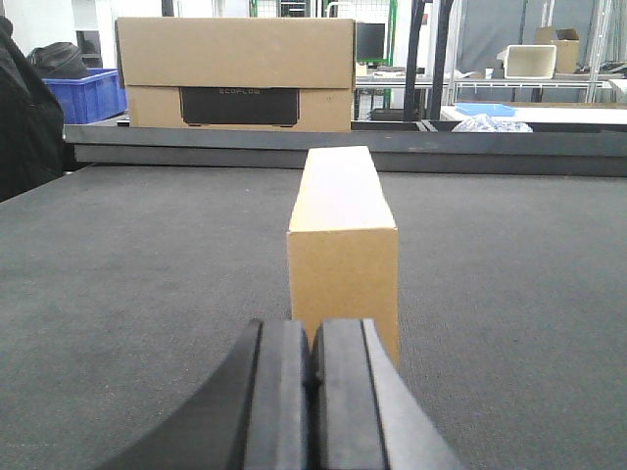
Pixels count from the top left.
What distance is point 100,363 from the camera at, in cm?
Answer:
38.4
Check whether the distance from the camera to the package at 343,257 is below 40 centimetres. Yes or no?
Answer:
Yes
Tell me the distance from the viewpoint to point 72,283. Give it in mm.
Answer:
521
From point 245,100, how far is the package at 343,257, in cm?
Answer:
81.9
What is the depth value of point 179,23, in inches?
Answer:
37.4
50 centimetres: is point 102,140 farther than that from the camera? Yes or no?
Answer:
Yes
